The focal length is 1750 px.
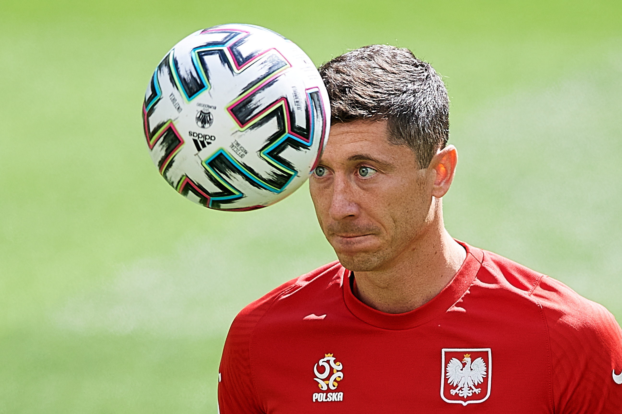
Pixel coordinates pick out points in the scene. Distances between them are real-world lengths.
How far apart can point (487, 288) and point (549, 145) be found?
15322 millimetres

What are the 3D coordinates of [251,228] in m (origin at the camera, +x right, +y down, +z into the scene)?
(-0.65, 0.24, 19.28)

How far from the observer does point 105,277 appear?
690 inches

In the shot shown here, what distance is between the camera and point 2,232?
1917 cm

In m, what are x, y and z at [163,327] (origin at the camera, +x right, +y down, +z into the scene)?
(-1.33, 1.09, 15.82)

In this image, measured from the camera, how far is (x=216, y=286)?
56.7ft

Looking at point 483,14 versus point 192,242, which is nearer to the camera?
point 192,242

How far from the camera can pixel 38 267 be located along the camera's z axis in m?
18.0

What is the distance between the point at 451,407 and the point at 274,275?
35.8ft

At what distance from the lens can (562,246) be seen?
18.3 metres

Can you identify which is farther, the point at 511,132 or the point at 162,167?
the point at 511,132

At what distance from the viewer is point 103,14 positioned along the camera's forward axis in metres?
29.2

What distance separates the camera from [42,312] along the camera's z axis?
16500mm

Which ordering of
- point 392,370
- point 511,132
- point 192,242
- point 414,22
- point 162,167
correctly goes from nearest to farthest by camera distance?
point 162,167
point 392,370
point 192,242
point 511,132
point 414,22

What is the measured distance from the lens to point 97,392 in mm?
13836

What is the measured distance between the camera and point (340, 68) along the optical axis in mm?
6617

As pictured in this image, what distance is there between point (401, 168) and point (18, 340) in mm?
9636

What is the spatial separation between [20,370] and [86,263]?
3.68 m

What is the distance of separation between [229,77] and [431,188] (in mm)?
1514

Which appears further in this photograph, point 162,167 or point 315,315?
point 315,315

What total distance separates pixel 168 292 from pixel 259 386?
394 inches

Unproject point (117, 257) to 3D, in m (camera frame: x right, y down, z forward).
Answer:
(-2.02, 0.53, 18.23)

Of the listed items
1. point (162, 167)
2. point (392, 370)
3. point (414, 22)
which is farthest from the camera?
point (414, 22)
